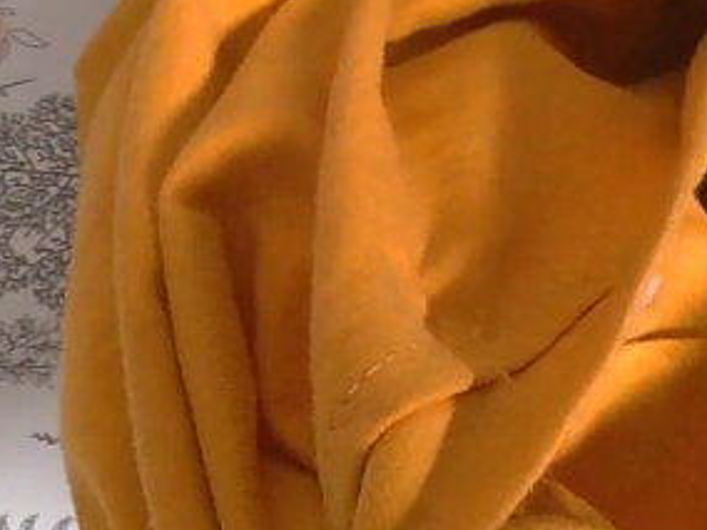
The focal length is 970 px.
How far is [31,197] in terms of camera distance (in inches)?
9.70

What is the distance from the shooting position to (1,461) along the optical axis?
0.232m

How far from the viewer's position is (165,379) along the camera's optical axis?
0.122 meters

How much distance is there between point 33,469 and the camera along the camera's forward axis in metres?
0.234

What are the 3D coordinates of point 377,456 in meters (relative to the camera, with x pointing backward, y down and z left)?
(-0.090, 0.018, -0.002)

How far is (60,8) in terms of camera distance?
258 millimetres

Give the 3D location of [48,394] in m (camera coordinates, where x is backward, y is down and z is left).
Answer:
(-0.238, 0.032, 0.075)

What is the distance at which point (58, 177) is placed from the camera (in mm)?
249

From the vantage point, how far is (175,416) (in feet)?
0.393

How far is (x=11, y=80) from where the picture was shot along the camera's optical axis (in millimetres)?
252

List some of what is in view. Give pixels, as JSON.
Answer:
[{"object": "orange cloth", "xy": [461, 262]}]

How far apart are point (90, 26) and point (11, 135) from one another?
0.037m

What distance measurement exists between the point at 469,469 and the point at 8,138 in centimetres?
19.3
